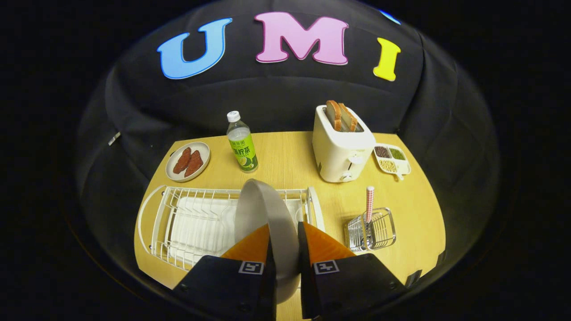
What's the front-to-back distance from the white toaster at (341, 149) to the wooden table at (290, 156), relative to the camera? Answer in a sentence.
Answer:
With the white toaster at (341, 149) set to zero depth, the wooden table at (290, 156) sits at 18.9 cm.
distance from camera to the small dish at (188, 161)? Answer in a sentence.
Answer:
The small dish at (188, 161) sits 44.4 cm from the camera.
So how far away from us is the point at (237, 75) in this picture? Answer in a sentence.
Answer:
Along the camera's viewing axis, the point at (237, 75) is 40.5 cm out.
